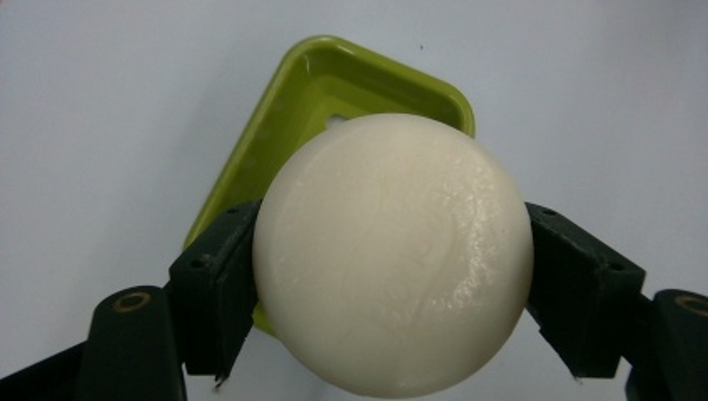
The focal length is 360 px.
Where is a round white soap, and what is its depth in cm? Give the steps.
Position in the image: (394, 246)
Edges: (254, 255), (531, 255)
Size in pixels = 531 - 254 = 277 px
True size ≈ 6.1 cm
Distance from the camera = focal length · true size / size in pixels = 360 · 6.1 / 277 = 7.9 cm
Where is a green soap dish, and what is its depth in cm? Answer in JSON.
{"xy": [338, 82], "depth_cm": 18.6}
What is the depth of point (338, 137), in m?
0.08
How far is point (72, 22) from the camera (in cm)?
21.2
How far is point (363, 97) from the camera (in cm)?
18.7
